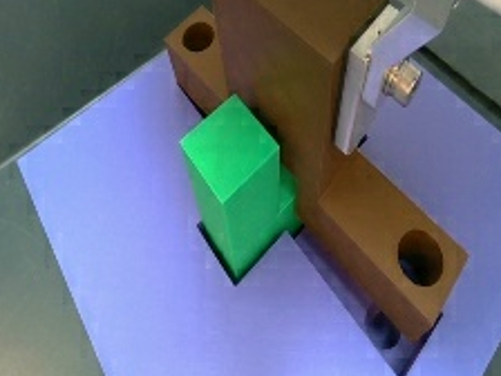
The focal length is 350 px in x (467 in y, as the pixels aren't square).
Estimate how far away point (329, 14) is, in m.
0.12
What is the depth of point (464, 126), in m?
0.22
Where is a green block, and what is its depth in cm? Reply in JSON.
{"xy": [233, 162], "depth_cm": 13.9}
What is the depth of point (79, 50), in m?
0.28
